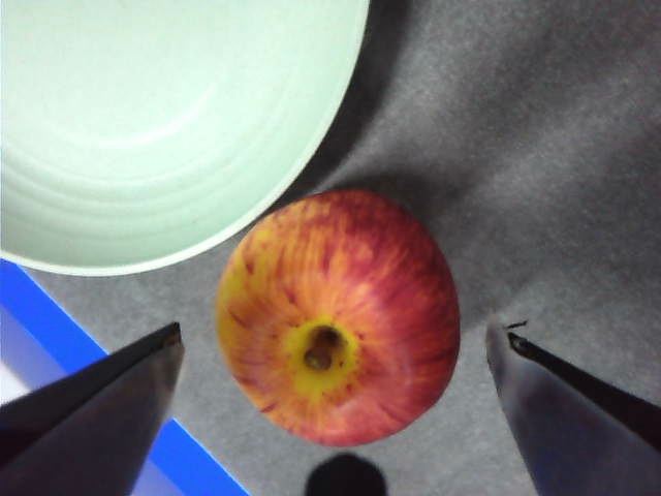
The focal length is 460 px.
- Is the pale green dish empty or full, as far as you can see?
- The part of the dish in view is empty.
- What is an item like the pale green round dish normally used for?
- It is normally used for holding or serving food.
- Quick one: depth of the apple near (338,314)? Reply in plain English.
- Approximately 0.11 m.
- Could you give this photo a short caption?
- Apple between two gripper fingers
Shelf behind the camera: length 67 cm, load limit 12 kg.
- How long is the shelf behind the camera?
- 67 cm
